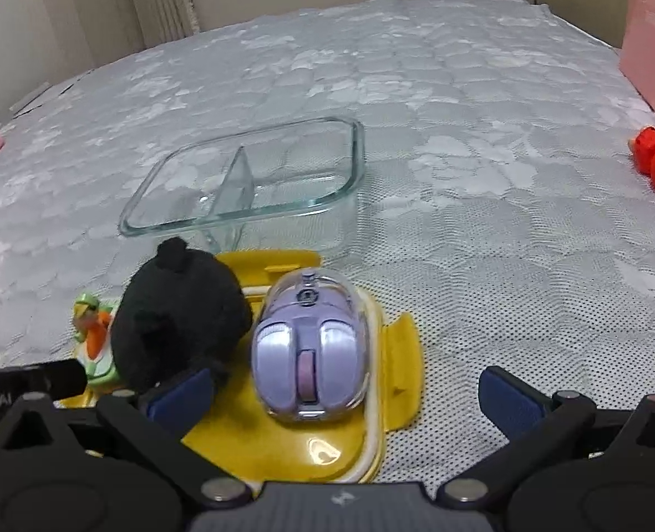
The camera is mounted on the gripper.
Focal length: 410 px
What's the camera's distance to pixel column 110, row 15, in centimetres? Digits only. 166.3
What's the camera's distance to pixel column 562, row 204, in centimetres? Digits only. 29.7
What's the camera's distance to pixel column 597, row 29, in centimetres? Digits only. 71.2
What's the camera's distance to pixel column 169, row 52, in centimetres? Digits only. 109.5
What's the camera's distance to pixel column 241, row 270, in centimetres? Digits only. 28.6
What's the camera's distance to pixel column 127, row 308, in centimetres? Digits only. 18.7
